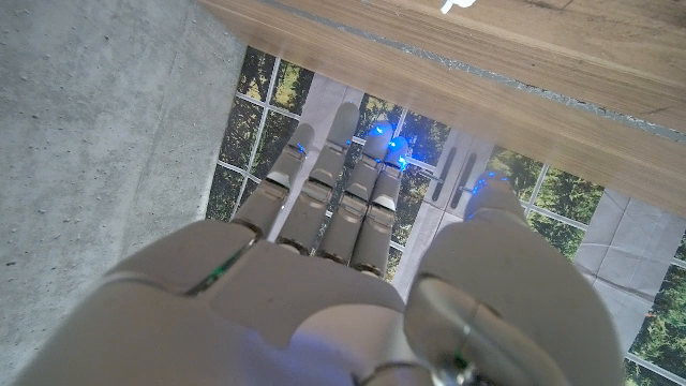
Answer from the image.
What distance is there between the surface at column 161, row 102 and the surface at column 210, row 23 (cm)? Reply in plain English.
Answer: Straight line: 21.3cm.
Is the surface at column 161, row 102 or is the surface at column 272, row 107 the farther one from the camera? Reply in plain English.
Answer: My answer is the surface at column 272, row 107.
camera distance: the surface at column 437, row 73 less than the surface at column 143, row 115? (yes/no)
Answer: yes
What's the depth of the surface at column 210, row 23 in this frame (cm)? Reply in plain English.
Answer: I'd say 57.8cm.
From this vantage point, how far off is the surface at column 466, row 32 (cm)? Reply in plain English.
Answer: The camera is 26.2cm from the surface at column 466, row 32.
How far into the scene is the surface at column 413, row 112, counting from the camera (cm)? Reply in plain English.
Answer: Maybe 58.8cm.
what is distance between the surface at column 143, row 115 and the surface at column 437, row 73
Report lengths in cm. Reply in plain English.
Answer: 60.5cm or so.
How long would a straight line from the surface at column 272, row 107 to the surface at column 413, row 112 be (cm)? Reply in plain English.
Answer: Somewhere around 39.4cm.
